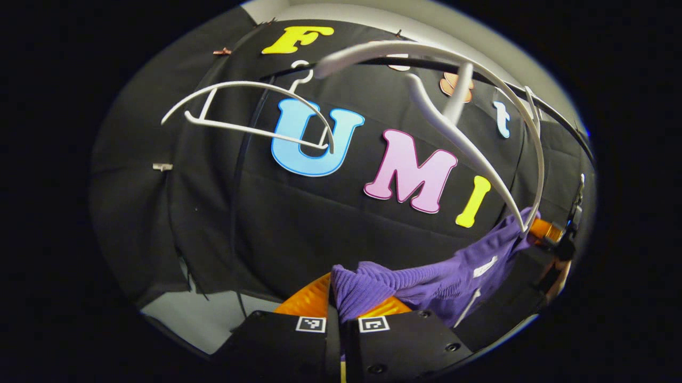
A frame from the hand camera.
Is point column 279, row 75 nearer the camera than point column 399, row 168, or is it the reverse?
Point column 279, row 75.
Measure the straight-line distance from point column 444, row 198 to point column 283, row 149. [inches] A rough figure will do.
Best guess: 26 inches.
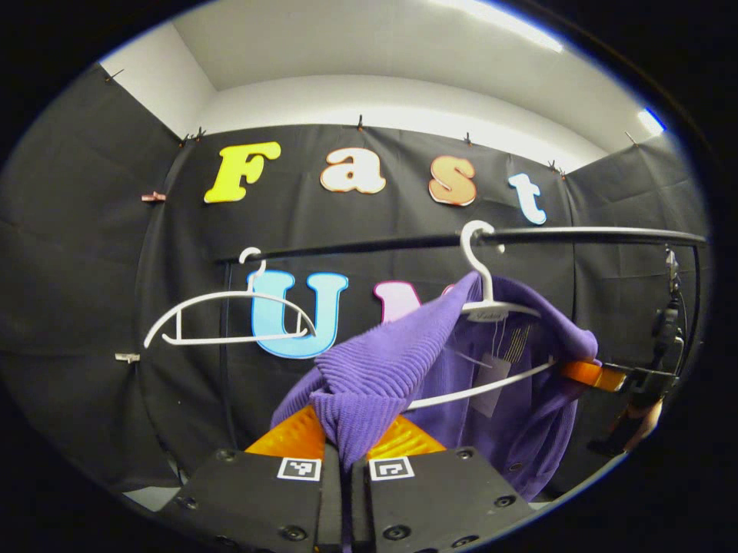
Is point column 207, row 333 nearer the camera than point column 513, row 125, or is it the reverse?
Point column 207, row 333.
Measure the straight-line distance from point column 513, row 125 to point column 207, row 333. [inches] A rough figure will do.
Best guess: 83 inches.
